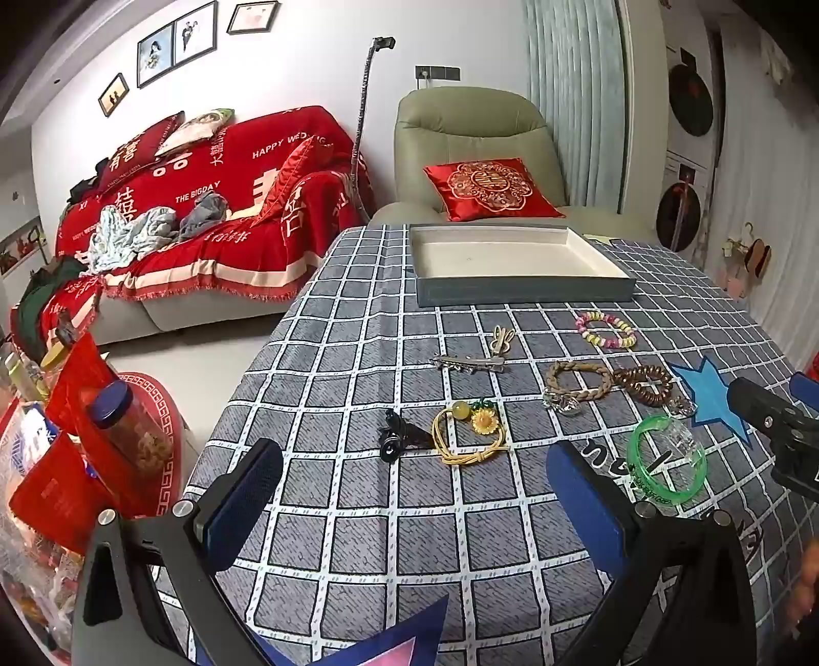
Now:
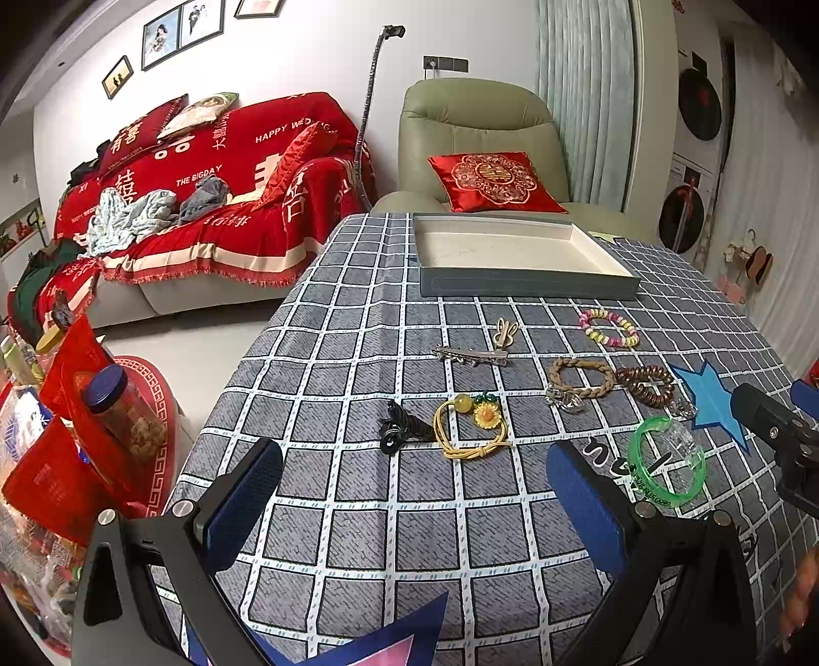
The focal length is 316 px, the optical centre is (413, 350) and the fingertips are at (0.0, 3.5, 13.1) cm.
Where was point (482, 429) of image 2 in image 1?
[480, 434]
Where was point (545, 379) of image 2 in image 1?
[542, 384]
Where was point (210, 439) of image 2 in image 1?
[215, 451]
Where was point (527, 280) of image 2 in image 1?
[523, 286]
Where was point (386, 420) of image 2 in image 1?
[385, 429]
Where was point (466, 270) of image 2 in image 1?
[463, 279]
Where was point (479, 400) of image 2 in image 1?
[477, 406]
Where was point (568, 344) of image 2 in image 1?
[565, 348]
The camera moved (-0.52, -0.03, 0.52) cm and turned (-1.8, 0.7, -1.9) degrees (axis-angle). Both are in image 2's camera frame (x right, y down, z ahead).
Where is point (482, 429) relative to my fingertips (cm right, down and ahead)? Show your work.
Same point in image 1: (480, 434)
Lens distortion: small
Corrected for the turn = (480, 434) rotated by (1.8, -0.7, 1.9) degrees = (473, 425)
Shift in x = 473 - 482 = -9 px, too small to triangulate
Depth by eye: about 20.8 cm
Right of the camera: about 4.8 cm
Down from the camera: about 5.4 cm
Offset = (right, down, depth) - fingertips = (4.8, 5.4, 20.8) - (0.0, 3.5, 13.1) = (4.8, 1.9, 7.7) cm
Between the fingers? no
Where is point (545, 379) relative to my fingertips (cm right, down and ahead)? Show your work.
Same point in image 1: (542, 384)
Lens distortion: small
Corrected for the turn = (542, 384) rotated by (1.8, -0.7, 1.9) degrees = (536, 378)
Shift in x = 536 - 545 = -9 px, too small to triangulate
Depth by eye: about 24.1 cm
Right of the camera: about 10.8 cm
Down from the camera: about 2.4 cm
Offset = (right, down, depth) - fingertips = (10.8, 2.4, 24.1) - (0.0, 3.5, 13.1) = (10.8, -1.1, 11.0) cm
Between the fingers? no
